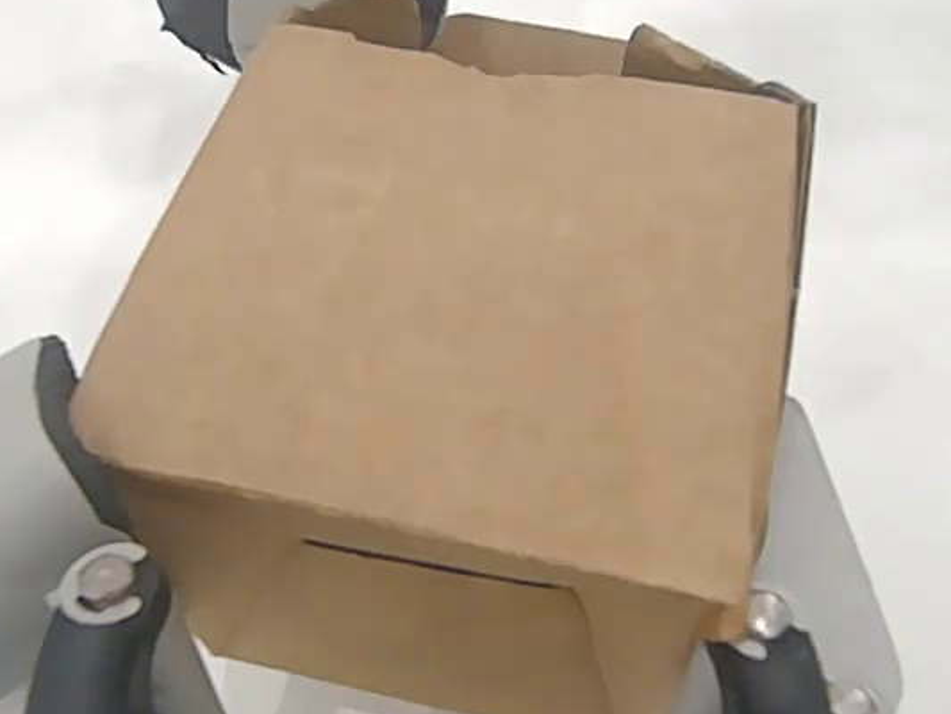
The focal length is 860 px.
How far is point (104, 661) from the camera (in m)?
0.079
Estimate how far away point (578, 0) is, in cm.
34.4
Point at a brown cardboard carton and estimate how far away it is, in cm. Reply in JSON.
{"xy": [432, 391], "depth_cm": 9.6}
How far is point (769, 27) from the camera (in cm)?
33.3
